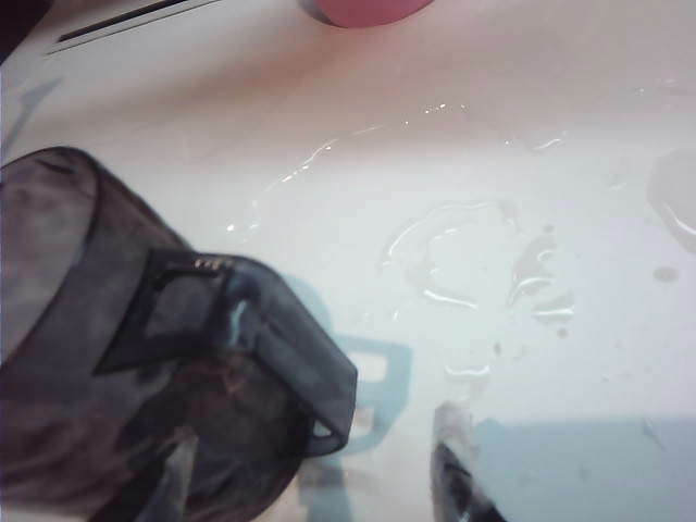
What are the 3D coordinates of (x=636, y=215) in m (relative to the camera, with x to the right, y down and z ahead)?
(0.088, -0.014, 0.154)

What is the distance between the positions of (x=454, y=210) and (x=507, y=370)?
6.5 cm

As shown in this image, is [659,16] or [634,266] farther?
[659,16]

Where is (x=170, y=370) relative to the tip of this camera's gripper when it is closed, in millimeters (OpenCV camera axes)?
(-30, -14, 10)

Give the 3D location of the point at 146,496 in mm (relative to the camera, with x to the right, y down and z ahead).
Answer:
(-35, 40, 83)

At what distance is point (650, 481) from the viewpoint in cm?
11.7

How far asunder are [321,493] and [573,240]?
0.110 metres

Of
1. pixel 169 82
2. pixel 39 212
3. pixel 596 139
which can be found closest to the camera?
pixel 39 212

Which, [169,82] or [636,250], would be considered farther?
[169,82]

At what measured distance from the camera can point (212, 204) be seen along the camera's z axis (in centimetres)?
25.0

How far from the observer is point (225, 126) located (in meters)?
0.285

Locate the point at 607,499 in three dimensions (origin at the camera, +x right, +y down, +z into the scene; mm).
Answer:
(60, 57, 118)

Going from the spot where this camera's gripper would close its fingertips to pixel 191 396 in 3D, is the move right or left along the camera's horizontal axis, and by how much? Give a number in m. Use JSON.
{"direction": "left", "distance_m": 0.028}

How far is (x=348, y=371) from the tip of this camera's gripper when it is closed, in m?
0.041

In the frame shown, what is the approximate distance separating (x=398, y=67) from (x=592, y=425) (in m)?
0.186

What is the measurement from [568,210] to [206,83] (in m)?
0.252

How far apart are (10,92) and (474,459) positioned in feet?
1.823

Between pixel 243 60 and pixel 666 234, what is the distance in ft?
0.876

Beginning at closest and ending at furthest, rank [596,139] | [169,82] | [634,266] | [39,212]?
[39,212]
[634,266]
[596,139]
[169,82]

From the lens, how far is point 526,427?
134mm

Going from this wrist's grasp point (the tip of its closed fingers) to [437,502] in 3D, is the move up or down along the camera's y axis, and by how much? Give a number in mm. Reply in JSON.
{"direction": "down", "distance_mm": 28}

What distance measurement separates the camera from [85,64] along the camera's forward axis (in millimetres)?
437

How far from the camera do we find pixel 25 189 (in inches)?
4.50

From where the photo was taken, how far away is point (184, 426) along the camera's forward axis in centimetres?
11.3

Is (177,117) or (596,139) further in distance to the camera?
(177,117)

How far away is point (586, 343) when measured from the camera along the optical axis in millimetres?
140

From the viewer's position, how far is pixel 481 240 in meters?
0.172
